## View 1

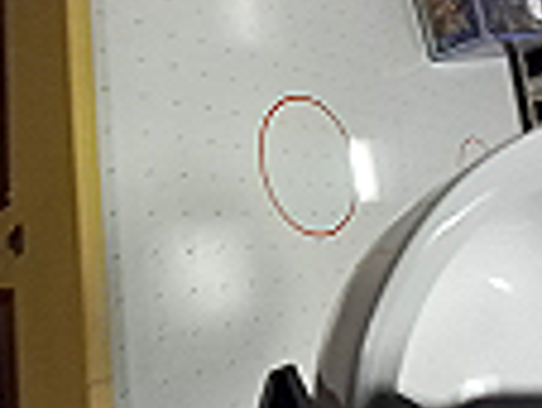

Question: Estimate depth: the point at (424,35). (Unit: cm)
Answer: 57.1

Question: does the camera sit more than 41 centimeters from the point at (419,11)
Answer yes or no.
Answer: Yes.

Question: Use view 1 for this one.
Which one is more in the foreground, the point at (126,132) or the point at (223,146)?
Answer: point at (126,132)

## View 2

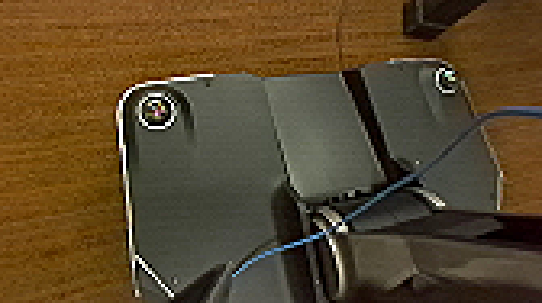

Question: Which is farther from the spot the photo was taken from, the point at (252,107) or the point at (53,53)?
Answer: point at (53,53)

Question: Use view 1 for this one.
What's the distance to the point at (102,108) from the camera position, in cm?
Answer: 25.9

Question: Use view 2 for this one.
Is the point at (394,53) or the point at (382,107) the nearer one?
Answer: point at (382,107)

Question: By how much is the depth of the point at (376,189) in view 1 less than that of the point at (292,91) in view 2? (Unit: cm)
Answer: 9.5

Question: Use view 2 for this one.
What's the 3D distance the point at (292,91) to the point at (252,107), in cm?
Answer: 10.8

